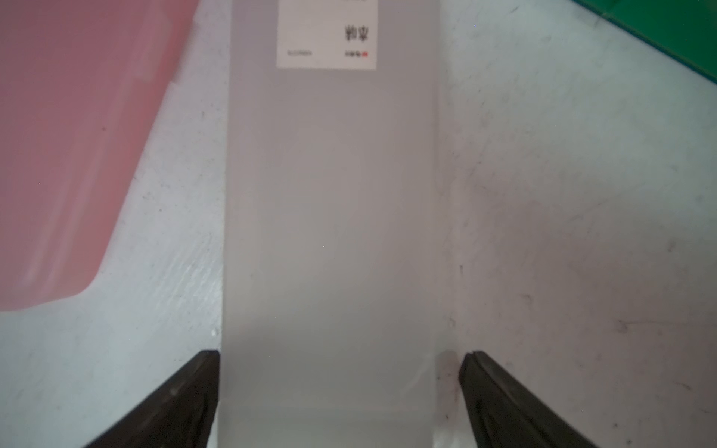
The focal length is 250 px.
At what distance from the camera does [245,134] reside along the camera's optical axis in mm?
104

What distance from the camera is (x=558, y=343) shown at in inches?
4.12

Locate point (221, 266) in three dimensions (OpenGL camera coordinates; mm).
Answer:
(-55, -17, -107)

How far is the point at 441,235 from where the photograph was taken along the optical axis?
10.6 centimetres

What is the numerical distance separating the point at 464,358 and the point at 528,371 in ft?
0.096

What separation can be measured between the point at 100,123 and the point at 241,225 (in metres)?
0.068

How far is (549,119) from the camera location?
10.6 centimetres

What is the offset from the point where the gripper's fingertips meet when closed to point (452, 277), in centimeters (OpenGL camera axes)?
(4.3, 2.9, -1.1)

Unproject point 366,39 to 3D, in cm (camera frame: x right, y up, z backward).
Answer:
(0.7, 7.0, -10.2)

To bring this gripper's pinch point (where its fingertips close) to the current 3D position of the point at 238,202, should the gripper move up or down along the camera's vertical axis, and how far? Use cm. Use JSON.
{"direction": "up", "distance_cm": 5.9}

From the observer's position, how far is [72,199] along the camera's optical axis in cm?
10.1

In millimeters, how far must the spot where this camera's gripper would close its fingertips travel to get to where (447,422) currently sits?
49

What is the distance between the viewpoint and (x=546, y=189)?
106 mm

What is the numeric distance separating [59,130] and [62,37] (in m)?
0.034

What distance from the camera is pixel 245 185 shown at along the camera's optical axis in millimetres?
103

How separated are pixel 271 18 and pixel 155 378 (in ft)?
0.488

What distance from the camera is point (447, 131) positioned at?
0.107 m

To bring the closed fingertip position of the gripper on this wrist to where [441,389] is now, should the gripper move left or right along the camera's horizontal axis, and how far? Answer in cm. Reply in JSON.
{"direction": "right", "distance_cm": 3.8}

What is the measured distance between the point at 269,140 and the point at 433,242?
7.8cm

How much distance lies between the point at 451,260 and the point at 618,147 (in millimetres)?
83

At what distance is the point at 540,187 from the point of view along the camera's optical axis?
0.106 m

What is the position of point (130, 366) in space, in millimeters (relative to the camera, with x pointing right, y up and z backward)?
(-94, -57, -107)
